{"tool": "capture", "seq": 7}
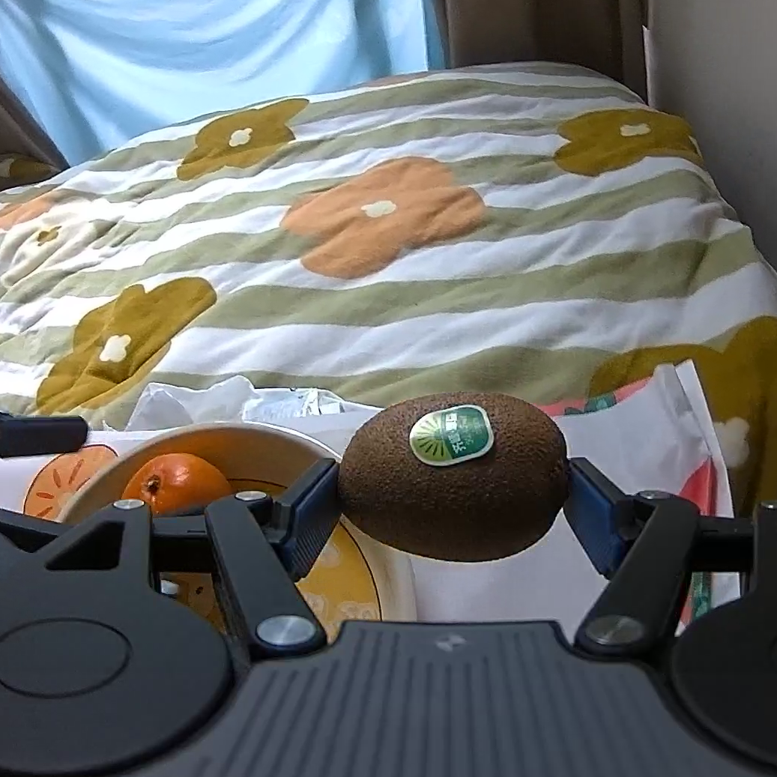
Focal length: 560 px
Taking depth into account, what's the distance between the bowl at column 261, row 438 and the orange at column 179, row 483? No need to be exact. 5 centimeters
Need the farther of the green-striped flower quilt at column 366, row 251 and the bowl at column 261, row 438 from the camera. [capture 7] the green-striped flower quilt
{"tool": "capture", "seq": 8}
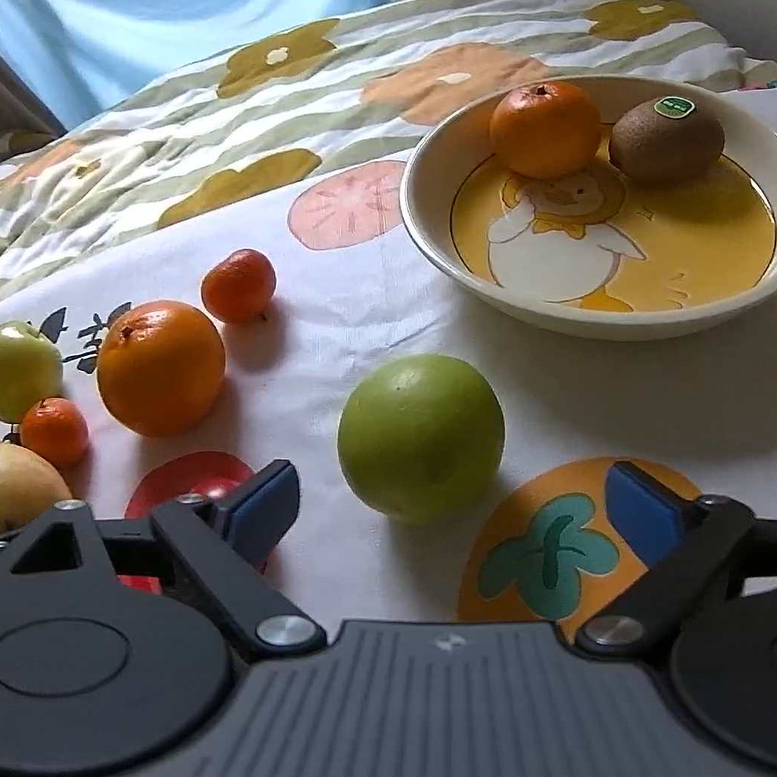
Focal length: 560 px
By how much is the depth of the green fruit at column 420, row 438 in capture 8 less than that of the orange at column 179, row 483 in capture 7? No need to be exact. 7 centimeters
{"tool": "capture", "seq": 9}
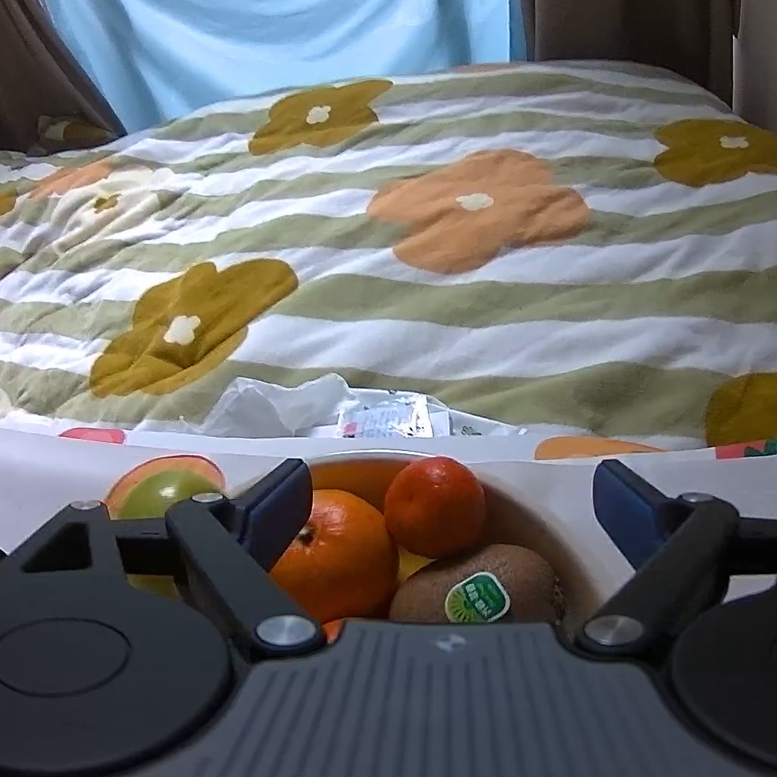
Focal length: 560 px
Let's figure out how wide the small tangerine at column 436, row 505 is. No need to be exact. 4 centimeters
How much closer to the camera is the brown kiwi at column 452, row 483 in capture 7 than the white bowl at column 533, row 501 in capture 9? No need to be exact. 9 centimeters
